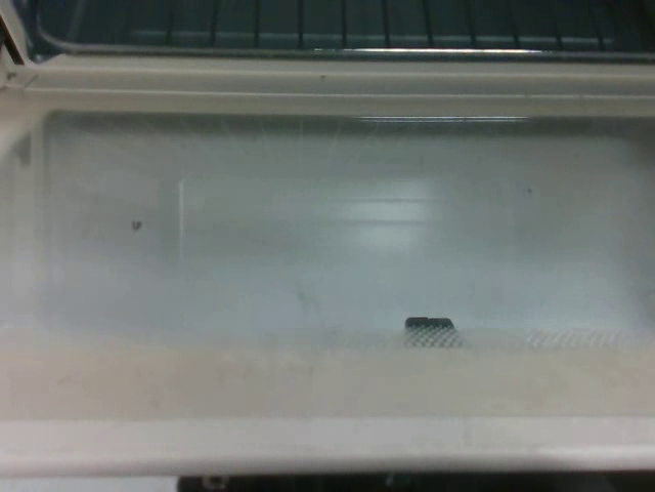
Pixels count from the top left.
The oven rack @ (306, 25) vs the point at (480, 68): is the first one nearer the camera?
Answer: No
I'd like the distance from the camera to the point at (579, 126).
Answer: I'd say 36.0 cm.
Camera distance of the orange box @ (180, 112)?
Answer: I don't see any orange box in this image.
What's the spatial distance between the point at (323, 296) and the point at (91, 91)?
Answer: ~16.1 cm
